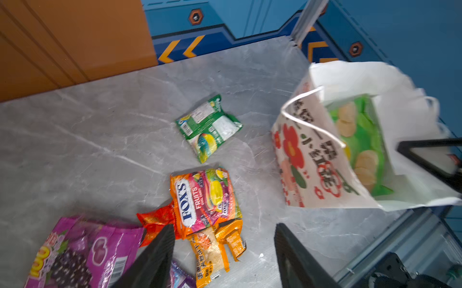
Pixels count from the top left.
If the two objects switched spots, which would shift left in the camera's view, the large green snack packet at (360,140) or the small green packet at (208,127)?

the large green snack packet

Filling the blank in 'the large green snack packet at (360,140) is to the ___ of the small green packet at (208,127)', which word makes it true, right or left?

right

Which would a lidar pulse from the camera bounce back from sooner: the small green packet at (208,127) or the large green snack packet at (360,140)?

the large green snack packet

Suppose scene points in front of the lens get negative z values. Which object's z is the minimum of the two, the large green snack packet at (360,140) or the small green packet at (208,127)?

the small green packet

